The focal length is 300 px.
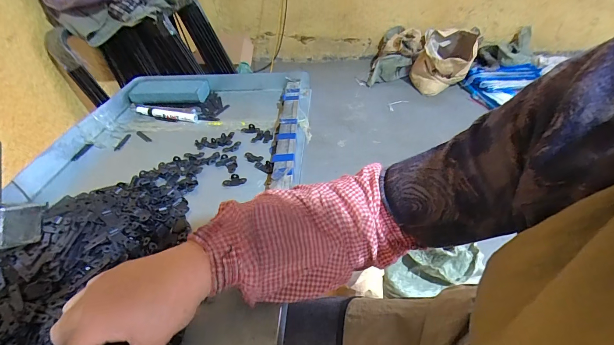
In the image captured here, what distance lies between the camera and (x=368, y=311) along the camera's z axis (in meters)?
0.471

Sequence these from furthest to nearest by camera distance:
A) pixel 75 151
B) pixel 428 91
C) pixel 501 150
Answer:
pixel 428 91
pixel 75 151
pixel 501 150

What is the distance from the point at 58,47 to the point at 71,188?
3.414ft

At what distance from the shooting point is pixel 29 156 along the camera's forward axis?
3.661ft

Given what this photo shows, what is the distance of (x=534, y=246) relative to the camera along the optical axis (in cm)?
21.0

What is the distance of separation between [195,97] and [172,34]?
0.929 metres

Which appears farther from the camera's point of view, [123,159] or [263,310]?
[123,159]

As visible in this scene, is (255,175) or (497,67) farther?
(497,67)

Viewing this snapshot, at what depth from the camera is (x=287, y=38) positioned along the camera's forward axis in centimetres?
236.3

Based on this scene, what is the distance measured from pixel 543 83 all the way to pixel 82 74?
1488 millimetres

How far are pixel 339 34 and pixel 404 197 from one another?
2408 millimetres

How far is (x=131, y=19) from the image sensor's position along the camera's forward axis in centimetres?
116.1

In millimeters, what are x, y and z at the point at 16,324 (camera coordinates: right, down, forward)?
(-279, 146, 285)

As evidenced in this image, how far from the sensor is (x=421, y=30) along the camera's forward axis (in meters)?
2.363

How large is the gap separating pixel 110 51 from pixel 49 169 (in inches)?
45.50

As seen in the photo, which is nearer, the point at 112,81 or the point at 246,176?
the point at 246,176

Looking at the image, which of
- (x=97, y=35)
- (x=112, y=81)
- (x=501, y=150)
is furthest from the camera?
(x=112, y=81)

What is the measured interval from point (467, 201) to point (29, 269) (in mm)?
468

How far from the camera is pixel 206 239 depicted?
0.853ft

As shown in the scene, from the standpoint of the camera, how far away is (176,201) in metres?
0.411

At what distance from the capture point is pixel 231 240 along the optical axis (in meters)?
0.261

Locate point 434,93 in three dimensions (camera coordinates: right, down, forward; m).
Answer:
(0.924, -0.577, 2.155)

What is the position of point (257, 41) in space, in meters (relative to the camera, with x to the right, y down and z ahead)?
(-0.397, -1.045, 2.372)
